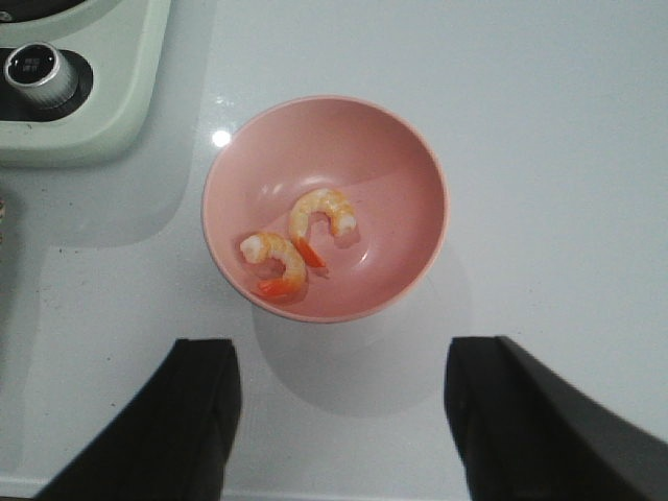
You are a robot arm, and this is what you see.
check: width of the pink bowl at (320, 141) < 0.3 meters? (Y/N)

Y

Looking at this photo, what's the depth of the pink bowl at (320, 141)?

32.5 centimeters from the camera.

